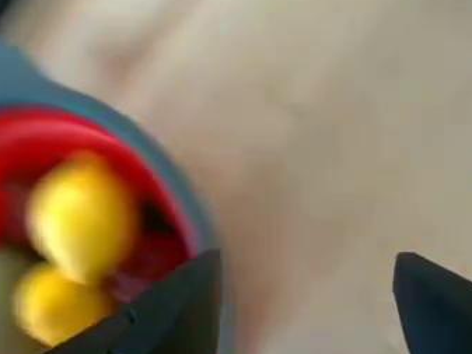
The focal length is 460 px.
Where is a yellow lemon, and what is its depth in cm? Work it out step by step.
Position in the image: (60, 307)
Endpoints: (43, 343), (73, 282)
Size in pixels = √((73 − 43)² + (343 − 282)²) = 68 px
True size ≈ 3.3 cm
Distance from the camera = focal length × true size / size in pixels = 460 × 3.3 / 68 = 22.3 cm
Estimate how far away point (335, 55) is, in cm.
25.2
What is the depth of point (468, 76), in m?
0.239
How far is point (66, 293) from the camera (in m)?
0.213
